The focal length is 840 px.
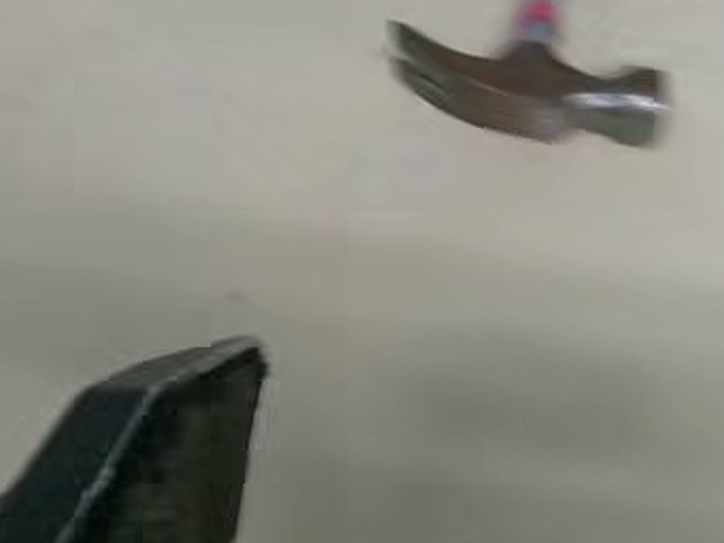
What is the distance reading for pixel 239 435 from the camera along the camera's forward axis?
9.3 cm

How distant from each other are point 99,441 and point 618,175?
166 mm

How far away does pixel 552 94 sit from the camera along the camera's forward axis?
8.66 inches

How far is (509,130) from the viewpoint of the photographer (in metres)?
0.219

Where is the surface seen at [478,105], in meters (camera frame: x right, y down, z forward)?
(0.031, -0.045, 0.225)

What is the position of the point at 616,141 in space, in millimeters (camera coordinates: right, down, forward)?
(66, -34, 214)

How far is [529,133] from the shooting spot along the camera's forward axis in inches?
8.58

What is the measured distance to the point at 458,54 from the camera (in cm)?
23.4

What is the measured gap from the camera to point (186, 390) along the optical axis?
0.078 metres

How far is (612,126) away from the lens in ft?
0.704

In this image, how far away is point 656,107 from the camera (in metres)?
0.214

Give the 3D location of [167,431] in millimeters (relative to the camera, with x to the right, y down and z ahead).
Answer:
(-16, 14, 74)

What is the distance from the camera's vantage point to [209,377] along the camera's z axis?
0.277ft
